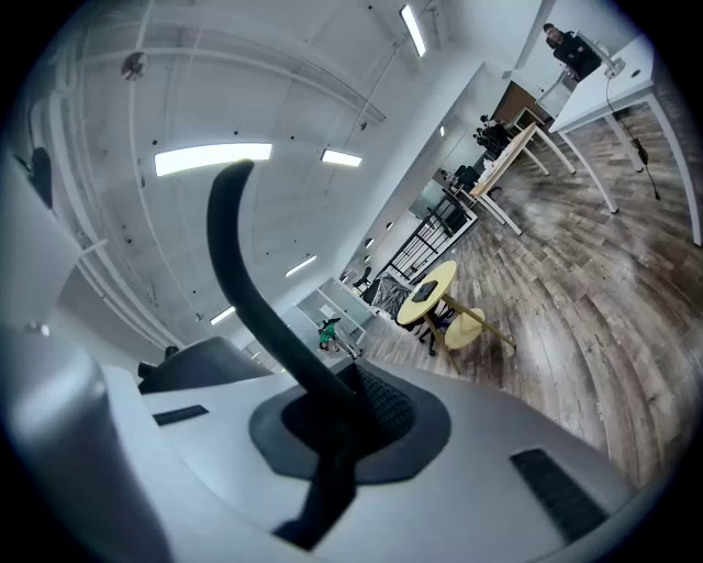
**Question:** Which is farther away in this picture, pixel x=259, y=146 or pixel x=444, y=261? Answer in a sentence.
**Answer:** It's pixel x=444, y=261.

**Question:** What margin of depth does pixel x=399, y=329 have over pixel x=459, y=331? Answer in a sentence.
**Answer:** Pixel x=399, y=329 is 2.11 m farther back.

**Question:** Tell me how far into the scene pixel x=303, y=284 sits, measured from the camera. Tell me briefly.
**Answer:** Estimated at 5.85 m.

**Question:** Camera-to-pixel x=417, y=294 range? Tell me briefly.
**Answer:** Depth: 1.16 m.

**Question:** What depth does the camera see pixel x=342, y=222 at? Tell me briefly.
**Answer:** 5.35 m or so.

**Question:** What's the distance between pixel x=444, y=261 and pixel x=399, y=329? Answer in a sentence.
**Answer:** They're about 1.96 m apart.

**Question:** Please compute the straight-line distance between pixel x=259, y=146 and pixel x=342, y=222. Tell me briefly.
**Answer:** approx 4.03 m

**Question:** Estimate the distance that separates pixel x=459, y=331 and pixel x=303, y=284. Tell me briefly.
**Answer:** About 5.38 m.

